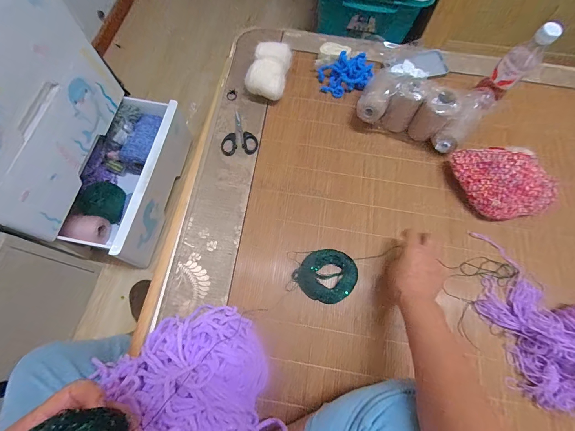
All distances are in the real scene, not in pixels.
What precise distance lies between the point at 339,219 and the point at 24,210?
811mm

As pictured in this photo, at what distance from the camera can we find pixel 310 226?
55.3cm

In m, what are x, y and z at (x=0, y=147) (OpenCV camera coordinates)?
(-0.667, -0.159, 0.639)

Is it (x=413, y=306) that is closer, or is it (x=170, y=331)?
(x=413, y=306)

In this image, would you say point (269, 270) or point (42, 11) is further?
point (42, 11)

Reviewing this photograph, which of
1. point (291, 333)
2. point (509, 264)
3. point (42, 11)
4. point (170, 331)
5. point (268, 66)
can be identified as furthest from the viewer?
point (42, 11)

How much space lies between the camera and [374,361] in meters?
0.481

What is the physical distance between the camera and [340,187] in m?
0.588

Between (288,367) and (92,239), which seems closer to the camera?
(288,367)

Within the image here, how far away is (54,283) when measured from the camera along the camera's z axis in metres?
0.822

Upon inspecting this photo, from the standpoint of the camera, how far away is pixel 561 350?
437 millimetres

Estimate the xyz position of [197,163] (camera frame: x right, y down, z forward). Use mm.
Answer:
(-193, -111, 600)

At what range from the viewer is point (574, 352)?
16.85 inches

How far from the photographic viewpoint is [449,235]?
55.4 centimetres

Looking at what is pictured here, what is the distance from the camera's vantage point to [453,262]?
533 mm

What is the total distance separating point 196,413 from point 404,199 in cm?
50.6

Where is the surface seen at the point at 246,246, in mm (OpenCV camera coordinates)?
(-79, 60, 538)

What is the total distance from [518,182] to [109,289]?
3.837 feet

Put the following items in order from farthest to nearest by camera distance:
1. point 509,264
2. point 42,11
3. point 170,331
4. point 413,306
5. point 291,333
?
point 42,11
point 509,264
point 291,333
point 170,331
point 413,306

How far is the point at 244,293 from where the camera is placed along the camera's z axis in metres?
0.506

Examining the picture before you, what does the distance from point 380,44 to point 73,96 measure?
0.862 meters

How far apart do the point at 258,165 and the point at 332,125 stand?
0.194 metres

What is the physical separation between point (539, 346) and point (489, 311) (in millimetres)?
75
